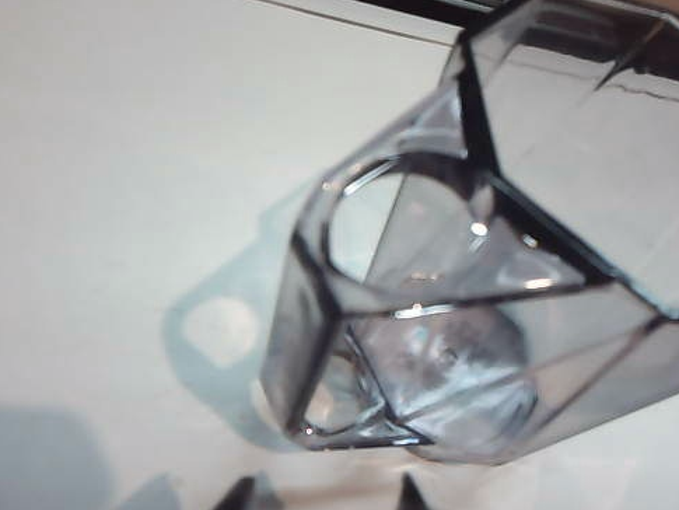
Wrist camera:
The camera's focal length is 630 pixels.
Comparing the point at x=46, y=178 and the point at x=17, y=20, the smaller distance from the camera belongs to the point at x=46, y=178.
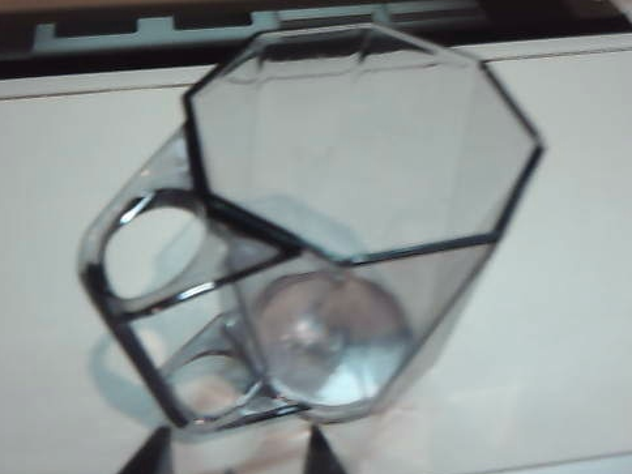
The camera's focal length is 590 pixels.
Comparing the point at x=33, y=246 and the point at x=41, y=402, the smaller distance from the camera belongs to the point at x=41, y=402.
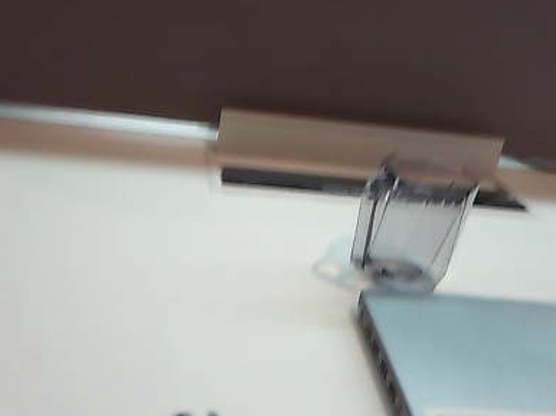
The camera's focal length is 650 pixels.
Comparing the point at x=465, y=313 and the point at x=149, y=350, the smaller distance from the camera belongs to the point at x=149, y=350.
